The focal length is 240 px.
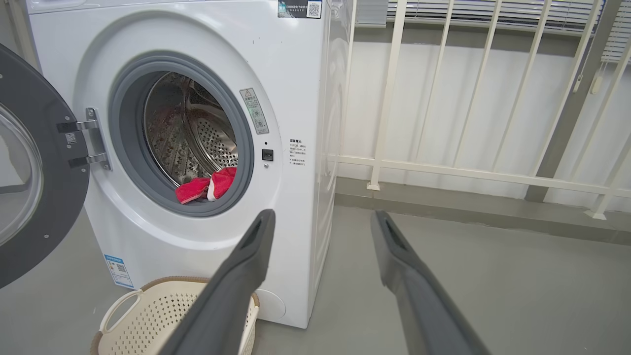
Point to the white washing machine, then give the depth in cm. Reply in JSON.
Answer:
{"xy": [296, 74], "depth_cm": 38.1}

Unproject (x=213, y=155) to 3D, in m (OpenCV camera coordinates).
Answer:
(-0.382, -0.157, 0.916)

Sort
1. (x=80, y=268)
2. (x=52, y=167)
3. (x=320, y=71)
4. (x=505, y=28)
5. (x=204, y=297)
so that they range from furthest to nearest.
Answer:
(x=505, y=28)
(x=80, y=268)
(x=52, y=167)
(x=320, y=71)
(x=204, y=297)

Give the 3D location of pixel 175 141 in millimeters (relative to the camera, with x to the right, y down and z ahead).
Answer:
(-471, -188, 816)

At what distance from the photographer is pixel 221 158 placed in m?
0.913

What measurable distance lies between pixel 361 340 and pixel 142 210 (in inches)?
25.36

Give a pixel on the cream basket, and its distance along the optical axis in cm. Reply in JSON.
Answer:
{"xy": [167, 310], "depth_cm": 61.0}

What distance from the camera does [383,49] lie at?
3.962 feet

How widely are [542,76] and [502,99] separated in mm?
190

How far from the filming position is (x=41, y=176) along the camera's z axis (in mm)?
440

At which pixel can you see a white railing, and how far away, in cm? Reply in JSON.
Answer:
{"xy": [468, 123], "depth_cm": 117.7}

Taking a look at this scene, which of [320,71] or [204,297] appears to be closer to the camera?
[204,297]

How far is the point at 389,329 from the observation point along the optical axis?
65.3 centimetres

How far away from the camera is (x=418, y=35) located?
115.5cm

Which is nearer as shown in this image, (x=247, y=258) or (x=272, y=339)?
(x=247, y=258)

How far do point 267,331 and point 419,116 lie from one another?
1.231 meters

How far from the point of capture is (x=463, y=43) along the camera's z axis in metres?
1.117

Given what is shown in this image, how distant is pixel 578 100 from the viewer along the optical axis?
1.014 metres

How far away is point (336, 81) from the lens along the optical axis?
537 mm

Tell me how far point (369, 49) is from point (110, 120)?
1.180 meters
